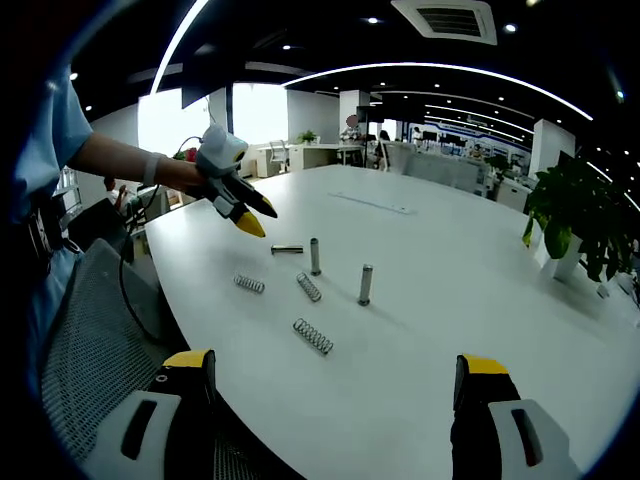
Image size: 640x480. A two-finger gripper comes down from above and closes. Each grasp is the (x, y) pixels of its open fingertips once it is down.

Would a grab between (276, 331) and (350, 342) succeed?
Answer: No

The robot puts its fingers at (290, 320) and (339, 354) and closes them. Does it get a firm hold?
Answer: Yes

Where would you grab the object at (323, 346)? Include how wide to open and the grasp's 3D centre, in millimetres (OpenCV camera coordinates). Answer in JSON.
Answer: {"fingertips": [[295, 317], [334, 359]], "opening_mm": 75, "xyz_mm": [-19, 92, 227]}

